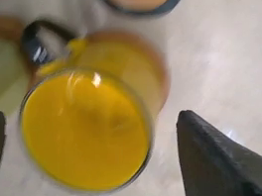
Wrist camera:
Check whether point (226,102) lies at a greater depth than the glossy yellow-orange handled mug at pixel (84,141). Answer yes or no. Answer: yes
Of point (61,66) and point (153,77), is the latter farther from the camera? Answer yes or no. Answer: yes
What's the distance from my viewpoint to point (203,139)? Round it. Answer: 11 cm
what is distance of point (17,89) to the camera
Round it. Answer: 30 cm
